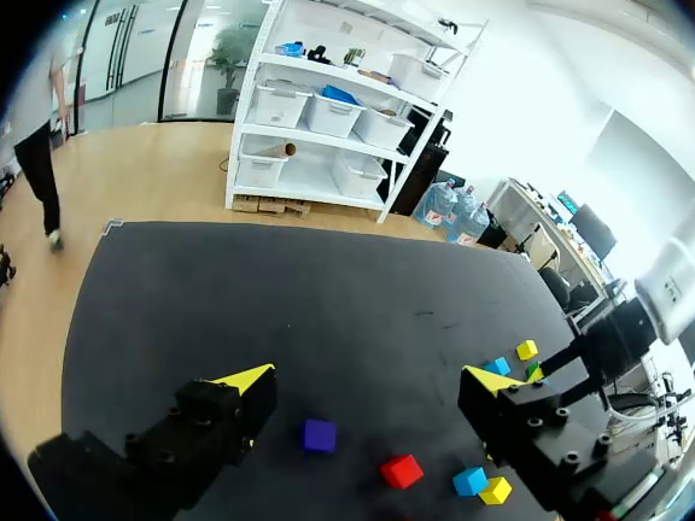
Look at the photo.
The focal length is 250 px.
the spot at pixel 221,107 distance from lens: 2.27 metres
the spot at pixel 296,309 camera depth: 0.32 metres
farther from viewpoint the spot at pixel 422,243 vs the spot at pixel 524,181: the spot at pixel 524,181
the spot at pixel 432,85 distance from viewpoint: 1.15 metres
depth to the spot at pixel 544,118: 1.91 metres
